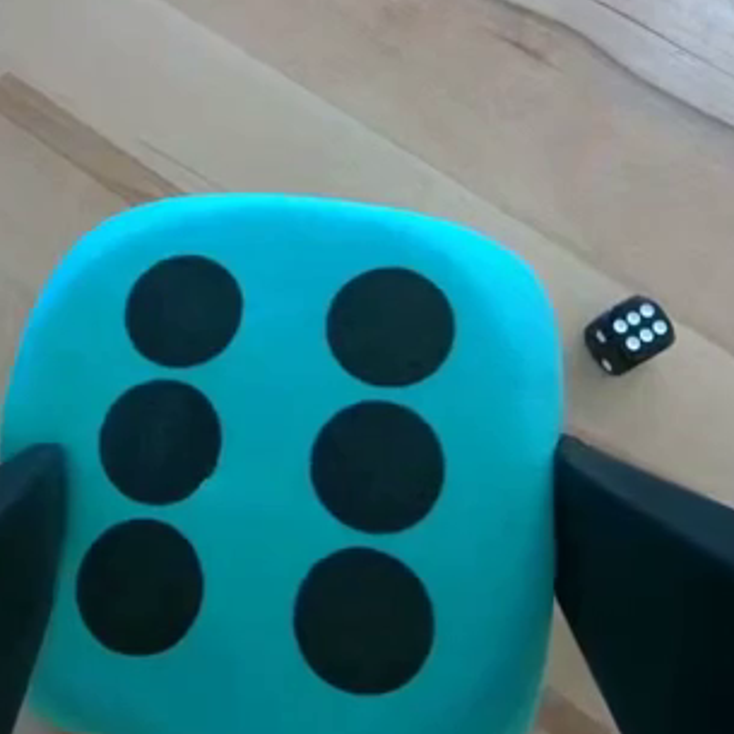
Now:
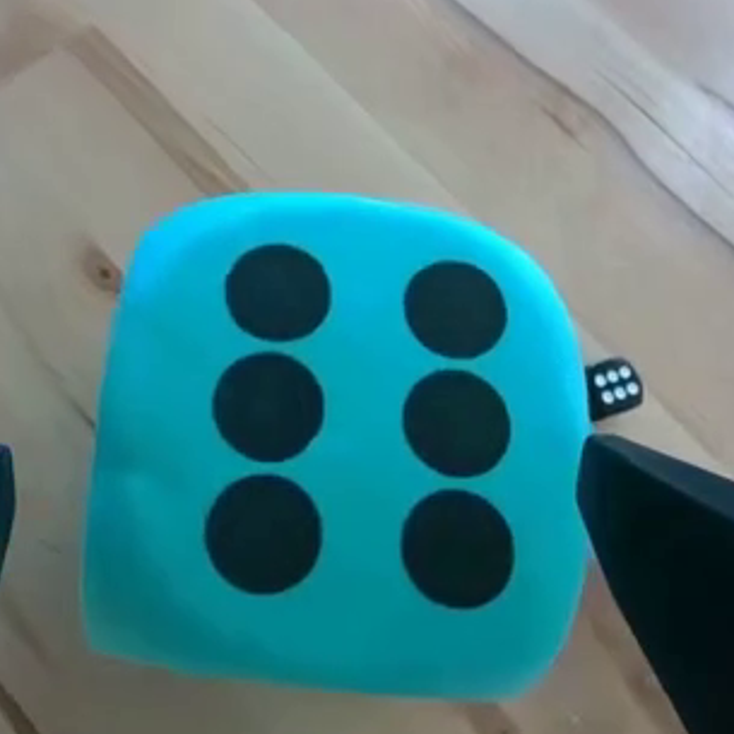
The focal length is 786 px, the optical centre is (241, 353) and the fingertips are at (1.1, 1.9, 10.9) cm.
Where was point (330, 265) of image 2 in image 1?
[244, 277]
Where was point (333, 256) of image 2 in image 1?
[248, 266]
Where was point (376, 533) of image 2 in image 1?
[266, 594]
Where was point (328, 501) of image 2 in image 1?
[214, 553]
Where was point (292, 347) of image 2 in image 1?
[192, 374]
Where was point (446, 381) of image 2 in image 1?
[369, 415]
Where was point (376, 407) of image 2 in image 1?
[282, 443]
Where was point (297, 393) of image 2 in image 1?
[192, 426]
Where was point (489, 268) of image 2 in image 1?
[433, 273]
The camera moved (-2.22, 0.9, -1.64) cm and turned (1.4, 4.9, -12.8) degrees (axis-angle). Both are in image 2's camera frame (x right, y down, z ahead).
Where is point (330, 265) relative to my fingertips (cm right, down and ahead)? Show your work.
In image 1: (244, 277)
Lens distortion: small
With the camera's turn undone = (244, 277) rotated by (-1.4, -4.9, 12.8) degrees = (192, 291)
Shift in x = 192 - 330 = -138 px
Pixels from centre = 192 - 241 = -49 px
Depth = (focal length * move right - pixels from centre * move ahead) / shift = (786 * (-2.22) - (-49) * (-1.64)) / (-138) = (-1744.92 - 80.36) / (-138) = -1825.28 / (-138) = 13.2 cm
Right of the camera = (x - centre x) * depth / focal length = (330 - 241) * 13.2 / 786 = 1.5 cm
Down from the camera = (y - centre y) * depth / focal length = (265 - 353) * 13.2 / 786 = -1.5 cm
From the fingertips = (right, down, depth) - fingertips = (1.5, -1.5, 13.2) - (1.1, 1.9, 10.9) = (0.4, -3.4, 2.3) cm
Would the fingertips close on that exact spot? no
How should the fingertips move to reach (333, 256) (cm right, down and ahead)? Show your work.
In image 1: (248, 266)
Lens distortion: small
With the camera's turn undone = (248, 266) rotated by (-1.4, -4.9, 12.8) degrees = (198, 281)
Shift in x = 198 - 333 = -135 px
Pixels from centre = 198 - 241 = -43 px
Depth = (focal length * move right - pixels from centre * move ahead) / shift = (786 * (-2.22) - (-43) * (-1.64)) / (-135) = (-1744.92 - 70.52) / (-135) = -1815.44 / (-135) = 13.4 cm
Right of the camera = (x - centre x) * depth / focal length = (333 - 241) * 13.4 / 786 = 1.6 cm
Down from the camera = (y - centre y) * depth / focal length = (256 - 353) * 13.4 / 786 = -1.7 cm
From the fingertips = (right, down, depth) - fingertips = (1.6, -1.7, 13.4) - (1.1, 1.9, 10.9) = (0.5, -3.6, 2.5) cm
Would the fingertips close on that exact spot? no
